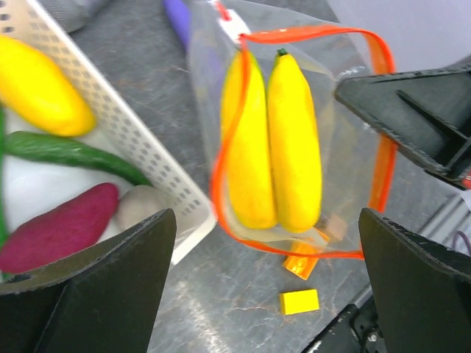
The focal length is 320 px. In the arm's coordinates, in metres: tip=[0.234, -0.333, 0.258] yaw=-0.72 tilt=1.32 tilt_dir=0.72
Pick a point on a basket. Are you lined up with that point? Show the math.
Basket: at (42, 185)
Spot straight below the gripper: (165, 272)
Error right in the image ≈ -0.132 m
Error up in the image ≈ 0.077 m
Image right, in the arm's axes = (cos(yaw), sin(yaw)) = (cos(-0.72), sin(-0.72)) = (0.752, -0.659)
Image up, in the arm's axes = (-sin(yaw), cos(yaw)) = (0.659, 0.752)
Move = error right × image right + error up × image up = -0.132 × (0.752, -0.659) + 0.077 × (0.659, 0.752) = (-0.049, 0.145) m
Target = tip + move = (0.234, -0.333) + (-0.049, 0.145) = (0.185, -0.188) m
Length of the move = √((-0.049)² + 0.145²) = 0.153 m
Lined up (within 0.02 m)? 0.153 ≥ 0.02, so no
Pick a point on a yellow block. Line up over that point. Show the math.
Yellow block: at (299, 301)
Spot straight below the gripper: (165, 272)
Error right in the image ≈ 0.166 m
Error up in the image ≈ -0.029 m
Image right, in the arm's axes = (cos(yaw), sin(yaw)) = (cos(-0.72), sin(-0.72)) = (0.752, -0.659)
Image up, in the arm's axes = (-sin(yaw), cos(yaw)) = (0.659, 0.752)
Move = error right × image right + error up × image up = 0.166 × (0.752, -0.659) + (-0.029) × (0.659, 0.752) = (0.106, -0.131) m
Target = tip + move = (0.234, -0.333) + (0.106, -0.131) = (0.340, -0.464) m
Length of the move = √(0.106² + (-0.131)²) = 0.169 m
Lined up before the move (within 0.02 m)? 0.169 ≥ 0.02, so no
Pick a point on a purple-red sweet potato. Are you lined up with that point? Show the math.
Purple-red sweet potato: at (61, 232)
Spot straight below the gripper: (165, 272)
Error right in the image ≈ -0.101 m
Error up in the image ≈ 0.023 m
Image right, in the arm's axes = (cos(yaw), sin(yaw)) = (cos(-0.72), sin(-0.72)) = (0.752, -0.659)
Image up, in the arm's axes = (-sin(yaw), cos(yaw)) = (0.659, 0.752)
Move = error right × image right + error up × image up = -0.101 × (0.752, -0.659) + 0.023 × (0.659, 0.752) = (-0.061, 0.084) m
Target = tip + move = (0.234, -0.333) + (-0.061, 0.084) = (0.173, -0.249) m
Length of the move = √((-0.061)² + 0.084²) = 0.104 m
Lined up (within 0.02 m)? 0.104 ≥ 0.02, so no
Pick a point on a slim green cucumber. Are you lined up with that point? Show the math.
Slim green cucumber: at (37, 147)
Spot straight below the gripper: (165, 272)
Error right in the image ≈ -0.139 m
Error up in the image ≈ 0.104 m
Image right, in the arm's axes = (cos(yaw), sin(yaw)) = (cos(-0.72), sin(-0.72)) = (0.752, -0.659)
Image up, in the arm's axes = (-sin(yaw), cos(yaw)) = (0.659, 0.752)
Move = error right × image right + error up × image up = -0.139 × (0.752, -0.659) + 0.104 × (0.659, 0.752) = (-0.036, 0.170) m
Target = tip + move = (0.234, -0.333) + (-0.036, 0.170) = (0.198, -0.163) m
Length of the move = √((-0.036)² + 0.170²) = 0.174 m
Lined up (within 0.02 m)? 0.174 ≥ 0.02, so no
